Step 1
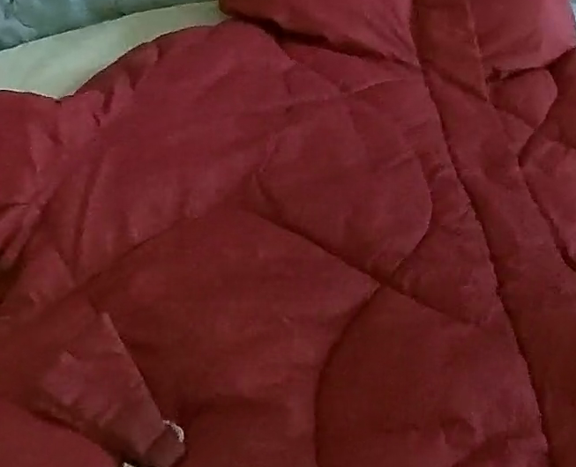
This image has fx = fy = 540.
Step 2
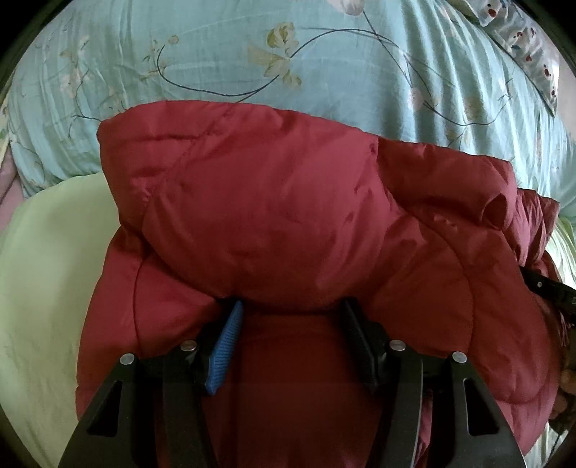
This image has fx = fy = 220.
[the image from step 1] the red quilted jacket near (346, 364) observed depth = 0.21 m
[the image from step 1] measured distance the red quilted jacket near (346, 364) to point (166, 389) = 0.07 m
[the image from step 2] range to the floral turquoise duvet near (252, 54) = 0.12 m
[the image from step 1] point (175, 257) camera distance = 0.24 m
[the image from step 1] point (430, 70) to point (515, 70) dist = 0.06 m
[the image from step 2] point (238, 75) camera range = 0.13 m
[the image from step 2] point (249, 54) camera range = 0.12 m
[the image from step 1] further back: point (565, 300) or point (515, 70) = point (515, 70)
